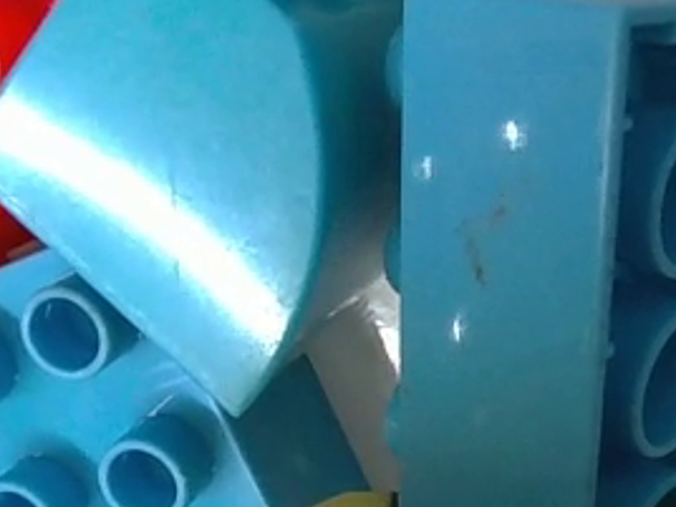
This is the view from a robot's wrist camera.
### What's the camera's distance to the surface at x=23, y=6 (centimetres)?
Around 9.3 centimetres

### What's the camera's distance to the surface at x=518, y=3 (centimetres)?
Around 6.2 centimetres

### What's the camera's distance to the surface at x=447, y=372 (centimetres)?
Around 7.4 centimetres

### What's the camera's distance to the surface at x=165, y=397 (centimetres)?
Around 9.9 centimetres

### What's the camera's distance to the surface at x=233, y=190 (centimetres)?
Around 7.7 centimetres

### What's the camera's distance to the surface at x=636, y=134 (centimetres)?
Around 6.6 centimetres

